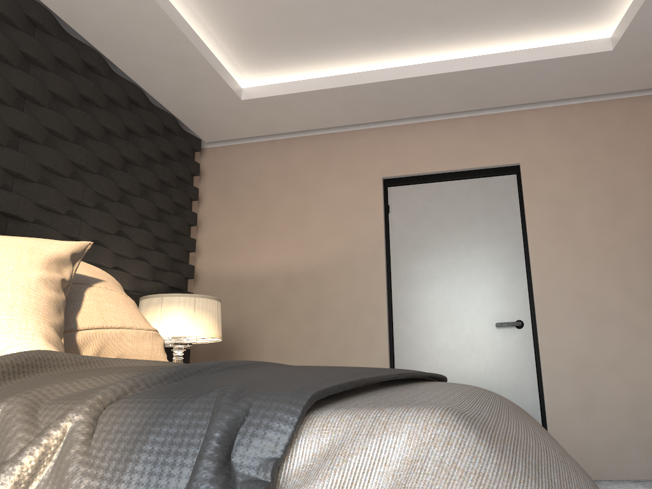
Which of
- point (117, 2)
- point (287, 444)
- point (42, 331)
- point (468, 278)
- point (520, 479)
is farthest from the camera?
point (468, 278)

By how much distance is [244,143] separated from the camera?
179 inches

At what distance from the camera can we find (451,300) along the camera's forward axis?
3821mm

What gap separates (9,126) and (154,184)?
1125 millimetres

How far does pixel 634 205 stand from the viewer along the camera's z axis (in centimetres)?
355

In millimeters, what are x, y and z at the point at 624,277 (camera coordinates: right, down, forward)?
(1936, 215, 3471)

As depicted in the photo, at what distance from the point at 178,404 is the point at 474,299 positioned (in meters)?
3.42

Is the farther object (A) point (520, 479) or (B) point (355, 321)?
(B) point (355, 321)

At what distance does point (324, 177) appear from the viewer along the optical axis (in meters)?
4.27

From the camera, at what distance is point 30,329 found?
122 centimetres

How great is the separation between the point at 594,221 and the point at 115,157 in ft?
9.99

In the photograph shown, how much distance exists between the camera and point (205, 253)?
4.41 metres

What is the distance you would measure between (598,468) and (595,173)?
6.27 ft

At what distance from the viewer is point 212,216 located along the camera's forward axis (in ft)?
14.7

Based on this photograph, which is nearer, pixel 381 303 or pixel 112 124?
pixel 112 124

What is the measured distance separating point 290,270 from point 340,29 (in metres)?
1.72

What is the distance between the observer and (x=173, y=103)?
3.93 metres

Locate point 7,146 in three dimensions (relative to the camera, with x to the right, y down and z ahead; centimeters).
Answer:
(-144, -45, 272)

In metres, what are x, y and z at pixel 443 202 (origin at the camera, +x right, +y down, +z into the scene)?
(0.85, -0.31, 4.00)

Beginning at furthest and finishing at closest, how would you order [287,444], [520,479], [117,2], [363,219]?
[363,219], [117,2], [287,444], [520,479]

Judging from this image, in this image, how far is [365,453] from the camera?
0.49 m

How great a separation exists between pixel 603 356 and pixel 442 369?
1033 mm

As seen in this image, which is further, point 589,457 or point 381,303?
point 381,303
